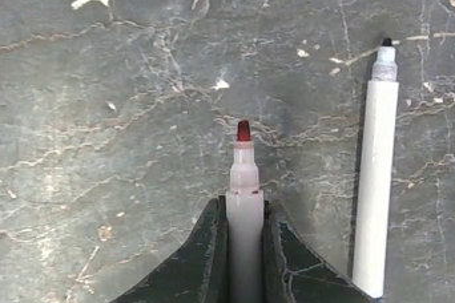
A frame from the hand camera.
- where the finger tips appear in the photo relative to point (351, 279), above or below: above
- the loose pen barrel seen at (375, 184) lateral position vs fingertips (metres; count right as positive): 0.039
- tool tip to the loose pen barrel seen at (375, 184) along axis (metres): 0.012
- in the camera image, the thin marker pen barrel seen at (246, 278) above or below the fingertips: below
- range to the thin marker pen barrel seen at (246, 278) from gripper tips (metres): 0.029
